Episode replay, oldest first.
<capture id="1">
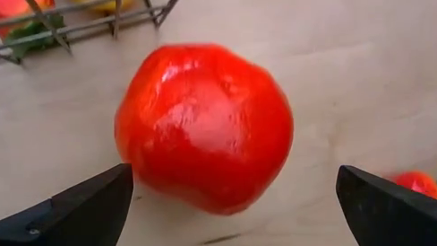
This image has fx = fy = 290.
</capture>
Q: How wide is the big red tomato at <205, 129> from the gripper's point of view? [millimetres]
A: About 74 millimetres
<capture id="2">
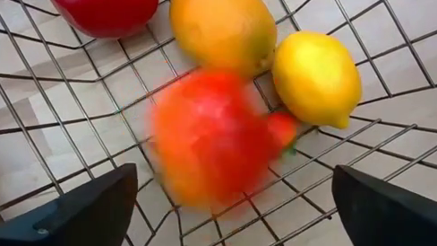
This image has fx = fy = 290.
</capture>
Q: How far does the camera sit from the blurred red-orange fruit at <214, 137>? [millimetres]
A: About 155 millimetres
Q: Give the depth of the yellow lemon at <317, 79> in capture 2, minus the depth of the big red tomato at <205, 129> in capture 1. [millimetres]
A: 65 millimetres
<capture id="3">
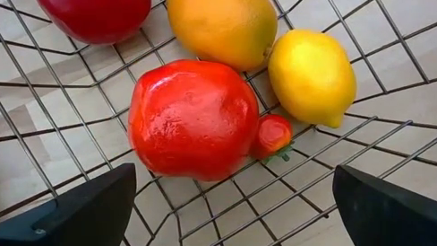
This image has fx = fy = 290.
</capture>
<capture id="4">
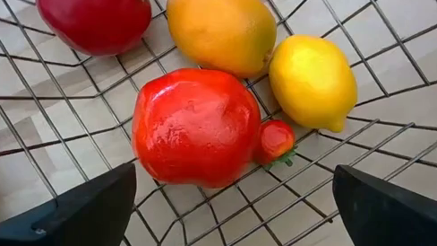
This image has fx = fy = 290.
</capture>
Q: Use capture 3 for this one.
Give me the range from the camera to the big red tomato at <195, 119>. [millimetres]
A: About 161 millimetres
